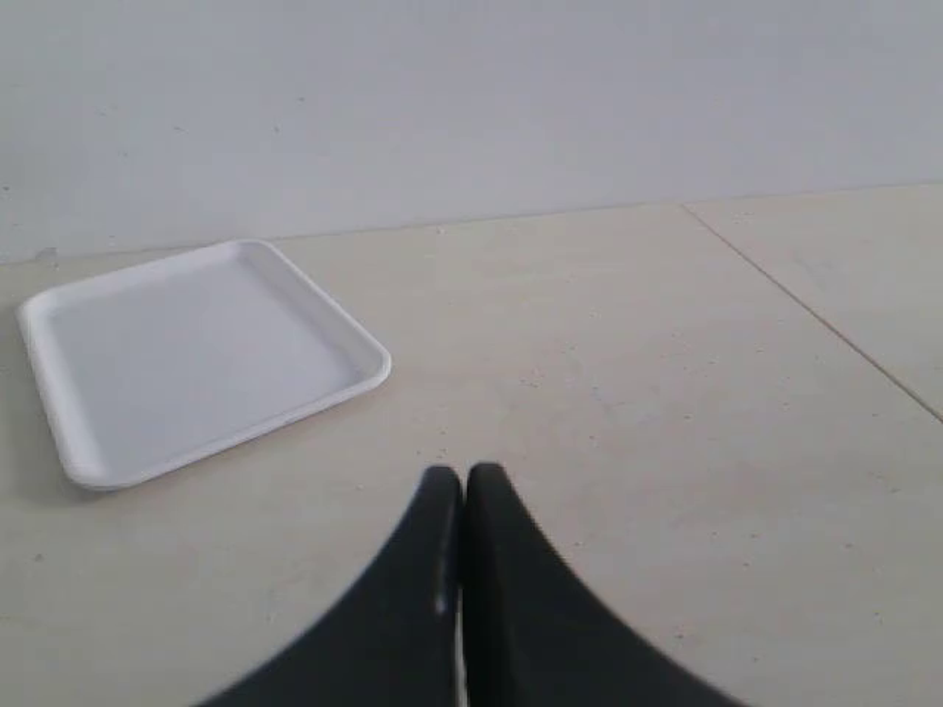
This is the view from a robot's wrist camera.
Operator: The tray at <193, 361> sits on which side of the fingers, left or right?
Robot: Left
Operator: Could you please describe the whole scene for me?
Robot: A shallow, empty white tray with rounded corners lies on the left side of a light beige, speckled surface. Two dark, pointed gripper fingers reach up from the bottom of the view, close together. A plain pale wall runs along the back, and a thin seam crosses the surface on the right.
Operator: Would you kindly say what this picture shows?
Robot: An empty white tray sits on a pale, speckled surface, with the dark tips of a gripper in the foreground.
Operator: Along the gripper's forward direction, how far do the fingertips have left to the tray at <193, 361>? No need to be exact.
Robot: 0.36 m
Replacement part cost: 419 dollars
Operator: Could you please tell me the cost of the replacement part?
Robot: The replacement part costs 419 dollars.
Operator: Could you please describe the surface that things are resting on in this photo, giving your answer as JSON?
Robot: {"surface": "flat, light beige surface with small dark specks and a thin seam line"}
